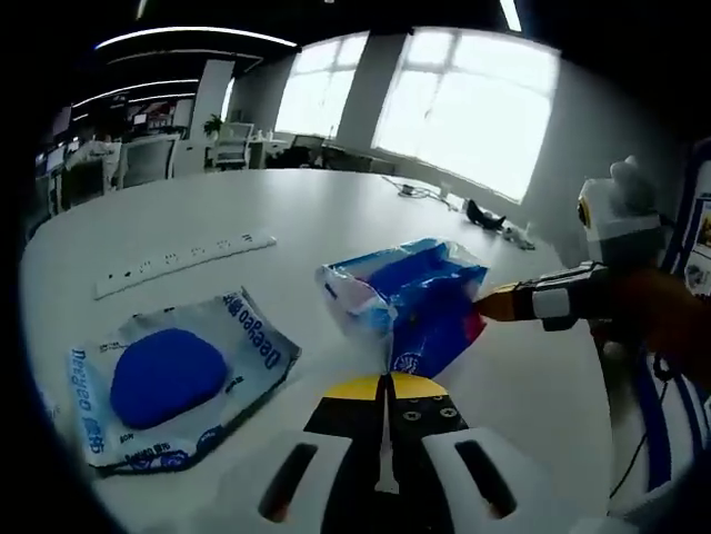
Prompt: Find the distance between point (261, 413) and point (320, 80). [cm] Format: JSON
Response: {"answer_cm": 397.9}

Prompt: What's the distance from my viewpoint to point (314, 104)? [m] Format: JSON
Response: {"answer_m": 2.759}

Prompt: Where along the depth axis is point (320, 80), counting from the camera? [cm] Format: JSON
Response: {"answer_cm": 258.7}

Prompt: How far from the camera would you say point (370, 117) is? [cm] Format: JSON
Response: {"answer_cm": 233.1}

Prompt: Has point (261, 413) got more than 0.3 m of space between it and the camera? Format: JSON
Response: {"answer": false}

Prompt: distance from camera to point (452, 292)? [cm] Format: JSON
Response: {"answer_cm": 18.2}

